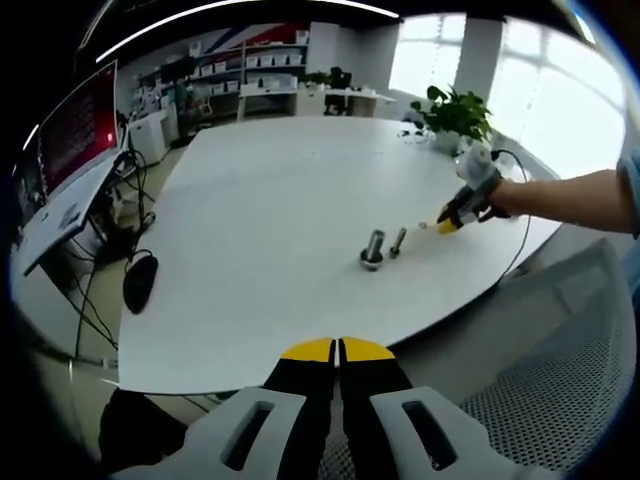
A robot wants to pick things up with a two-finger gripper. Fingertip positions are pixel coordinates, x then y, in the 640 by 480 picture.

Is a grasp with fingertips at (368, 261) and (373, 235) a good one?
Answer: Yes

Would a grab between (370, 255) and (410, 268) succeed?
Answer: No

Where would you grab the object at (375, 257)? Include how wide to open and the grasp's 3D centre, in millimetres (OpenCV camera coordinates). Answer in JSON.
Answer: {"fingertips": [[362, 245], [385, 252]], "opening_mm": 36, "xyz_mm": [63, 9, 321]}

